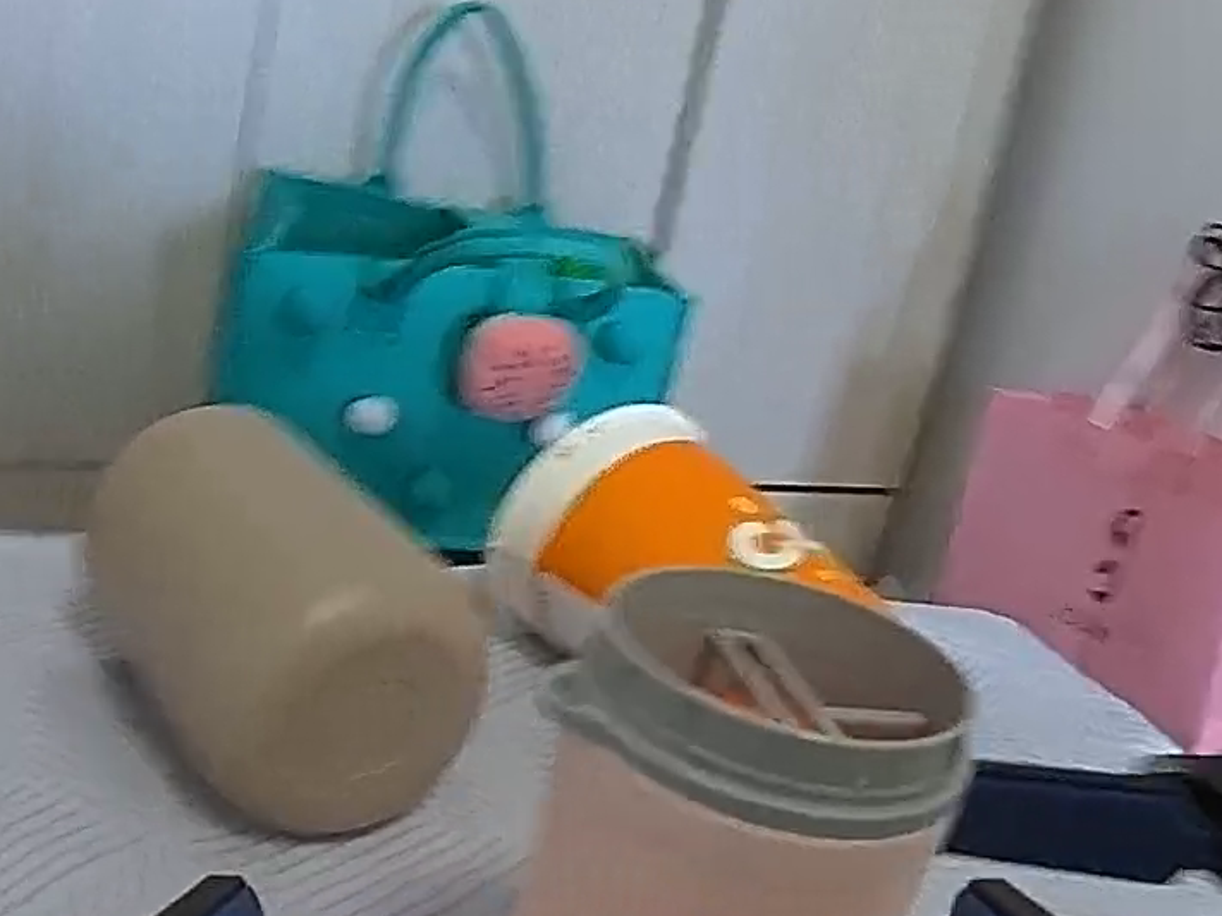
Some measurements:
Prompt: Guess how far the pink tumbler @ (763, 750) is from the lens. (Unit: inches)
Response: 6.4

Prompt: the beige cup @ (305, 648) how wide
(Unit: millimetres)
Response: 73

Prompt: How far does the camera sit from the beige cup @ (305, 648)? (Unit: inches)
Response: 10.4

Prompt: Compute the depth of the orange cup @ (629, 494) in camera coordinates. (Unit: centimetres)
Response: 37.0

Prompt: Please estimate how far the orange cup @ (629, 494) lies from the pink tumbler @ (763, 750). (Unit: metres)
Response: 0.214

